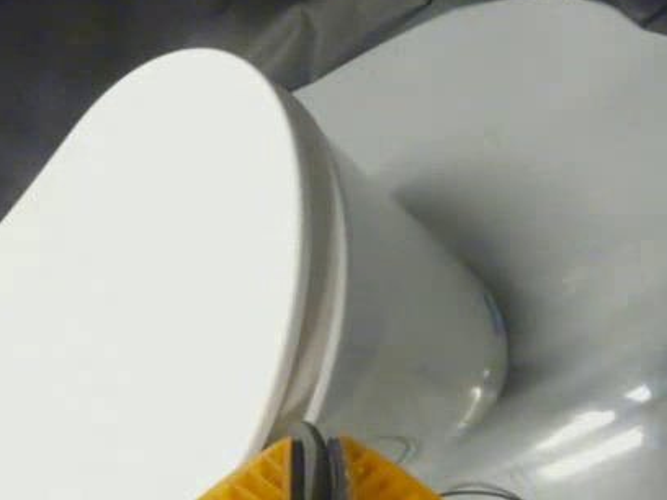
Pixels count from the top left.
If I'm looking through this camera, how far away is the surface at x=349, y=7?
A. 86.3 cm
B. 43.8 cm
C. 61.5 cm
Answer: A.
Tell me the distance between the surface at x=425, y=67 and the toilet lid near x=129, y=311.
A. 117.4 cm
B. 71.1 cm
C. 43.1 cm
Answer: B.
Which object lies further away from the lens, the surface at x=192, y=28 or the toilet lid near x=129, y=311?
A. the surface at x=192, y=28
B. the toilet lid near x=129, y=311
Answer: A.
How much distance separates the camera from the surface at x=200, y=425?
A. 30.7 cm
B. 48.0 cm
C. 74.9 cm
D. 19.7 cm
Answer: D.
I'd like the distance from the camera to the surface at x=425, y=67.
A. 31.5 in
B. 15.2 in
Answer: A.
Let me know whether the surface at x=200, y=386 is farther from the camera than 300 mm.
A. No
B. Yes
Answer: A.
